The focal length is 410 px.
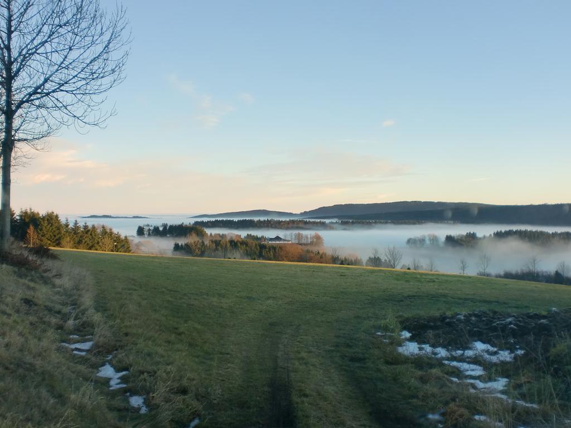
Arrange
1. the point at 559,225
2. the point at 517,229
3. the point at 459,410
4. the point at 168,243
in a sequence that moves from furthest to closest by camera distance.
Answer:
the point at 168,243, the point at 517,229, the point at 559,225, the point at 459,410

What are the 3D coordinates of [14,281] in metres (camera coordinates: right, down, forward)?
(-6.92, 1.73, 10.54)

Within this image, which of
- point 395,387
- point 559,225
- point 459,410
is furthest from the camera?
point 559,225

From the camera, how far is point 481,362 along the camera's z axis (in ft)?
27.9

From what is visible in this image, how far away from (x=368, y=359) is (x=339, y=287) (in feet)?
38.4

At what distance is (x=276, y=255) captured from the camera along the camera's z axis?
68.2 metres

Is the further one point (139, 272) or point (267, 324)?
point (139, 272)

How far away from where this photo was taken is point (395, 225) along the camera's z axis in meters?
65.8

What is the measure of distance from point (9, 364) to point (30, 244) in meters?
19.1

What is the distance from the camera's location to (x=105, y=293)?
13.4 metres

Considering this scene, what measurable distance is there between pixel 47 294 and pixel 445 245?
65.3m

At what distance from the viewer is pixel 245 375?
26.1ft

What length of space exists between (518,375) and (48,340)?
8.66m

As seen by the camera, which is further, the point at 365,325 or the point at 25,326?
the point at 365,325

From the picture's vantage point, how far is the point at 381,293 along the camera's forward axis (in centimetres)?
1911

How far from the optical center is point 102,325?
9.10 metres

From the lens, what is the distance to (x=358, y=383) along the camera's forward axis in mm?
7863

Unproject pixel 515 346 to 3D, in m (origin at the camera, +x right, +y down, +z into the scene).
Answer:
(5.07, 2.92, 9.10)

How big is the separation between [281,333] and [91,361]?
5.24 m

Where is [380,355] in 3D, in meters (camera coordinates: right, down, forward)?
(2.16, 3.24, 9.45)

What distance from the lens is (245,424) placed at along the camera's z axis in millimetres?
5988

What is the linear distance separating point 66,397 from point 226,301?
9.70m

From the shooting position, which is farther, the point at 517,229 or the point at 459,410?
the point at 517,229
